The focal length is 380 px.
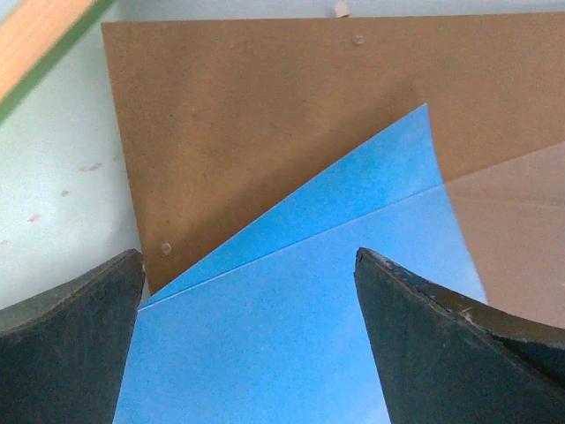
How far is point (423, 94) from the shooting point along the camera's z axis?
21.3 centimetres

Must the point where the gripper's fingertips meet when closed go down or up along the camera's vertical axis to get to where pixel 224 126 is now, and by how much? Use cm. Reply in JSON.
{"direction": "up", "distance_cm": 5.6}

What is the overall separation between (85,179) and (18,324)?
3.52 inches

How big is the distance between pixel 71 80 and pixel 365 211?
0.15 metres

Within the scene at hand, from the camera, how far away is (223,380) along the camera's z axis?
0.599ft

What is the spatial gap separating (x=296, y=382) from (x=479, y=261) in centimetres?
13.7

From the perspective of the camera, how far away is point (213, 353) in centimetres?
17.9

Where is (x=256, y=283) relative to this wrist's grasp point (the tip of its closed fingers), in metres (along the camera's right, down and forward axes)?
(0.001, 0.017, 0.036)

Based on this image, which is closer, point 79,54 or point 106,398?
point 106,398

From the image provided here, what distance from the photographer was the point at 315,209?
0.19 meters

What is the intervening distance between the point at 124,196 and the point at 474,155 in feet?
0.65

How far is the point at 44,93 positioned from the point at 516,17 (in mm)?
258

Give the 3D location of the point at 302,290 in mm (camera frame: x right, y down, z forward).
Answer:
(10, 40, 195)

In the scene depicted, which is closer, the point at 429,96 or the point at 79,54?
the point at 79,54

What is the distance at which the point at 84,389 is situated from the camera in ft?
0.30

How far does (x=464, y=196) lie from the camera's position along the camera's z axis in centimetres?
23.5

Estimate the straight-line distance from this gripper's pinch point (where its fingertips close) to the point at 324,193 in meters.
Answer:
0.06

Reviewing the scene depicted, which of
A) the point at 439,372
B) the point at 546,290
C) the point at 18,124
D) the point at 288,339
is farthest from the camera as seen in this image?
the point at 546,290

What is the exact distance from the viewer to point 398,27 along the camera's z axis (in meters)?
0.20

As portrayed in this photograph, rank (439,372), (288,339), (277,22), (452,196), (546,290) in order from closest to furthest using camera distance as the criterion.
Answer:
(439,372) < (277,22) < (288,339) < (452,196) < (546,290)

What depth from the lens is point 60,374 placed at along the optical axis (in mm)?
80

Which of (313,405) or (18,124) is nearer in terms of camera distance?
(18,124)

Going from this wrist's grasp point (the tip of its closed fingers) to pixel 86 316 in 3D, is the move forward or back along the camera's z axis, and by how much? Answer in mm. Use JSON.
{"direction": "back", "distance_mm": 55}

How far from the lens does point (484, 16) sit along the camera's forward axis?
224 mm

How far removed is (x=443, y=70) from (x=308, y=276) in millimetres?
136

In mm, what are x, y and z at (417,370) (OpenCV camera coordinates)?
(34, 40, 98)

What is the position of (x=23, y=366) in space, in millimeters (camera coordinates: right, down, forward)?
(-49, 29, 67)
